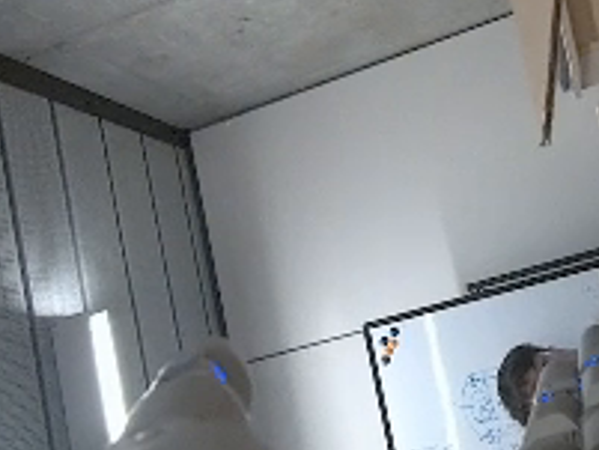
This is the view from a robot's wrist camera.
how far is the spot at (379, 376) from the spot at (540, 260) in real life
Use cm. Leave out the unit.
63
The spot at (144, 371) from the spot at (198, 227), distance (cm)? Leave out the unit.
62
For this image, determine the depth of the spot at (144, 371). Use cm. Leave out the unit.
218
